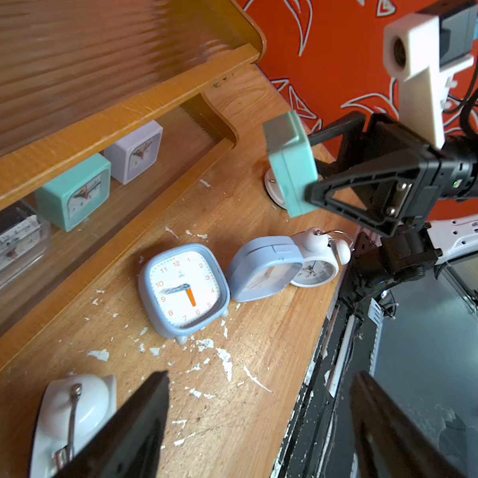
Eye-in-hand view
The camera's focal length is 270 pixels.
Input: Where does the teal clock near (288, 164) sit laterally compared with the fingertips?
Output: It comes to 0.024 m to the right.
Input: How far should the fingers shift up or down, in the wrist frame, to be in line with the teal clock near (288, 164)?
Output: You need 0.039 m up.
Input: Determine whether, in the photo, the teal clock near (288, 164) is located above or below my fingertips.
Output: The teal clock near (288, 164) appears above the fingertips in the photo.
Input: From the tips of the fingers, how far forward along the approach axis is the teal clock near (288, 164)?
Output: 0.141 m in the pointing direction.
